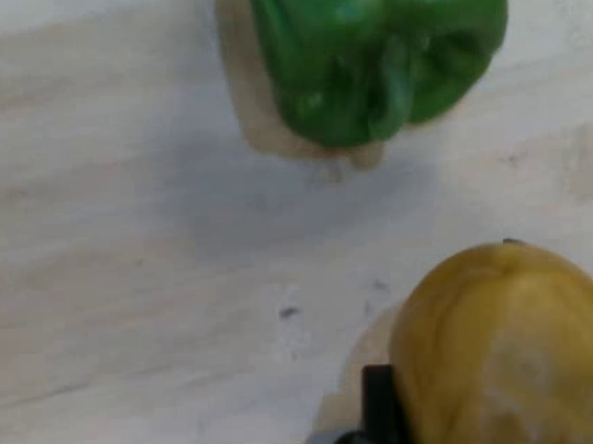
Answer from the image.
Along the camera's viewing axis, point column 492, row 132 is 10 in out.
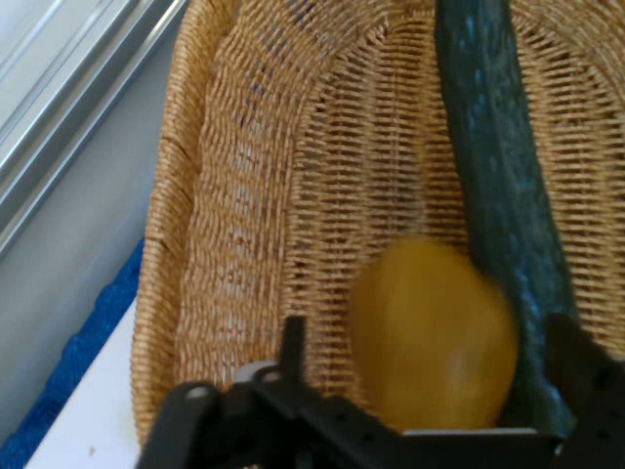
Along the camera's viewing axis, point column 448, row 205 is 12 in out.
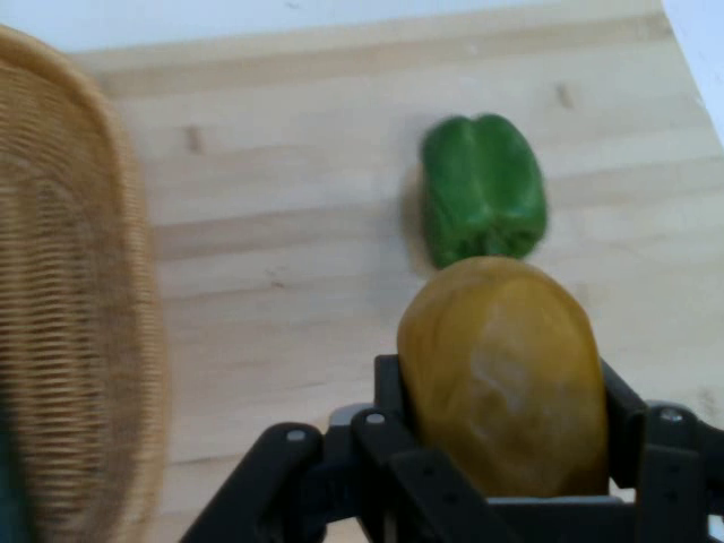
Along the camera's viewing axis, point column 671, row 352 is 16 in out.
